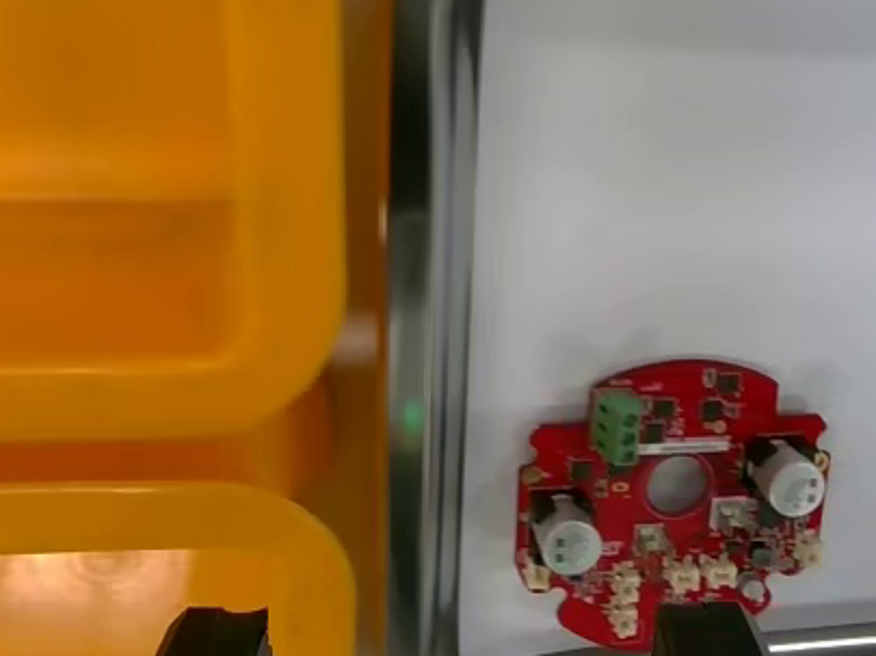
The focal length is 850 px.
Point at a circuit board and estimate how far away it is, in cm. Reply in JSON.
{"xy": [671, 499], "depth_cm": 24.2}
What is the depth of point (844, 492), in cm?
25.8
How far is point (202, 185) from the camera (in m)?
0.196
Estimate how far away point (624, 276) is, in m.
0.219
